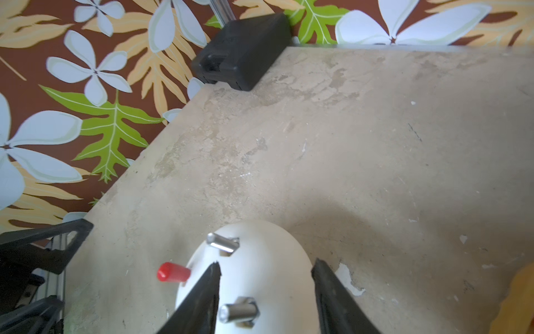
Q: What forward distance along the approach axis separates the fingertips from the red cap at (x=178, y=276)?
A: ~2 cm
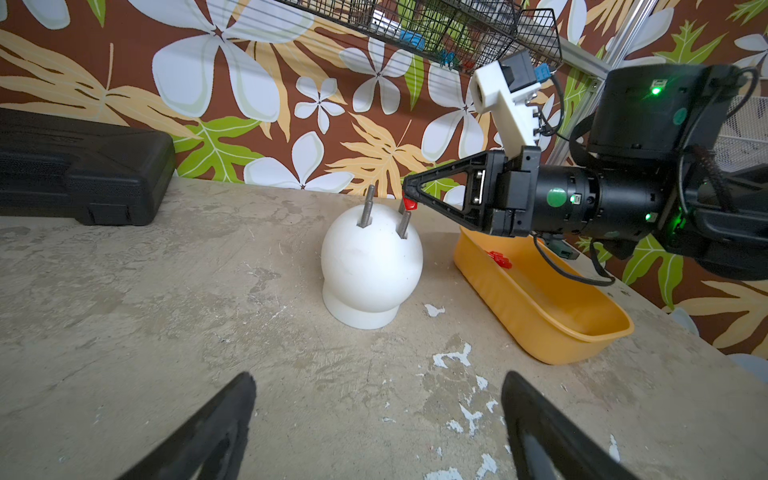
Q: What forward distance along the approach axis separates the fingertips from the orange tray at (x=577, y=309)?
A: ~26 cm
